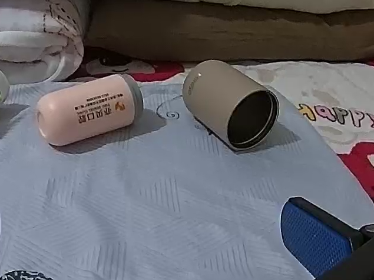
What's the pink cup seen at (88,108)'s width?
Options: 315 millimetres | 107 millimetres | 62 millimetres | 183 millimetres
62 millimetres

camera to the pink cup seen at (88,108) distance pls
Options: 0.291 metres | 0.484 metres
0.484 metres

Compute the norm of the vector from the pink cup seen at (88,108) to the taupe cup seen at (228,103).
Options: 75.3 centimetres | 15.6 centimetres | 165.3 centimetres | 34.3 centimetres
15.6 centimetres

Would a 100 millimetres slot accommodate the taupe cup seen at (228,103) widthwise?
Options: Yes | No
Yes

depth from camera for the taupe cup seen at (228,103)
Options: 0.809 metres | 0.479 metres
0.479 metres

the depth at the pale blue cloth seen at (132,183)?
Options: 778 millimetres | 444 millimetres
444 millimetres

